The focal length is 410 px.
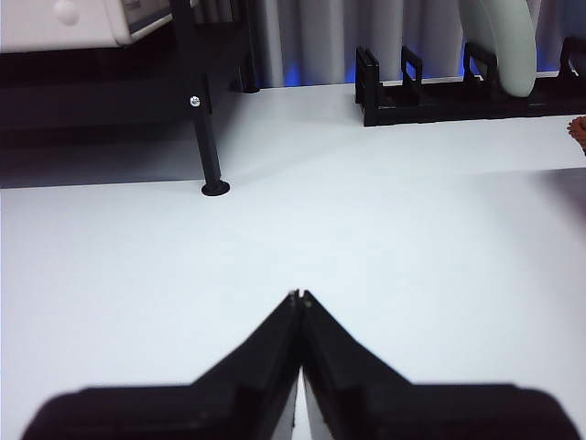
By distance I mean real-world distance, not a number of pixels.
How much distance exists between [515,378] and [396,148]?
31.4 cm

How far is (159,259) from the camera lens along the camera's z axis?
1.093 feet

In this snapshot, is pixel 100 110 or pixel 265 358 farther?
pixel 100 110

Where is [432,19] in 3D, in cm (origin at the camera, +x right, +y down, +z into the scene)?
(22.6, -34.4, 71.5)

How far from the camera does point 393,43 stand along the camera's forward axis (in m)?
0.725

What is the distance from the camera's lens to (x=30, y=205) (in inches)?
16.57

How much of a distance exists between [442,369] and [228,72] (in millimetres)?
389

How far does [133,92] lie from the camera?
0.356 m

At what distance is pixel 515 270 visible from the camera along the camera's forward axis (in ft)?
0.976

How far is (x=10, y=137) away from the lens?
1.968 ft

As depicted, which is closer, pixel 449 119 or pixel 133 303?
pixel 133 303

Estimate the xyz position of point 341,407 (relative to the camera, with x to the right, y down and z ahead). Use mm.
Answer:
(7, 31, 69)

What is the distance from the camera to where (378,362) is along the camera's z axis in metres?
0.086

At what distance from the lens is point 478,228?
0.343 meters

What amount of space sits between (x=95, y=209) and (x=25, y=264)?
0.285 ft

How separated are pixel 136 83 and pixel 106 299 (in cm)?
18.1

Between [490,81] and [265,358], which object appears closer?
[265,358]
